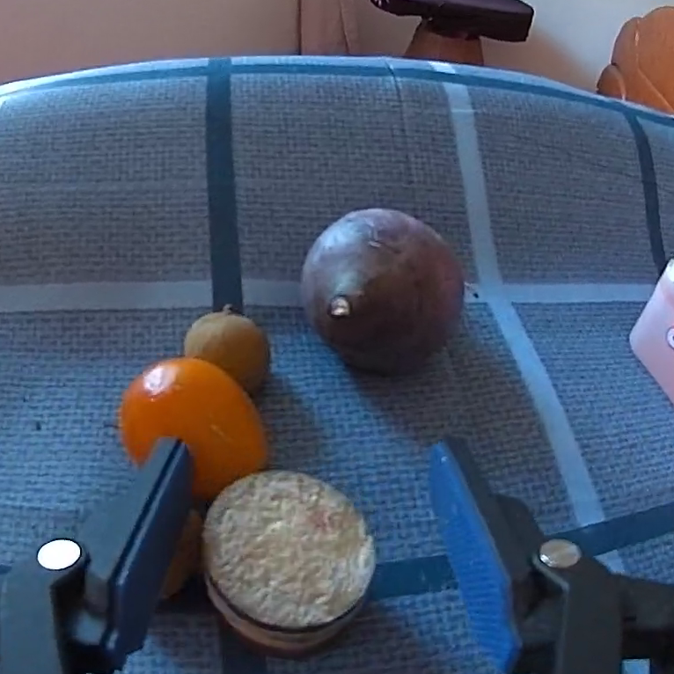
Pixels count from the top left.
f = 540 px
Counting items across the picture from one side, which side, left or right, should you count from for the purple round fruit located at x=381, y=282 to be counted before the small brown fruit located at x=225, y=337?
right

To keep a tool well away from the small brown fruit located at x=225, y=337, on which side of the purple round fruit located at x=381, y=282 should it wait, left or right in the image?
right

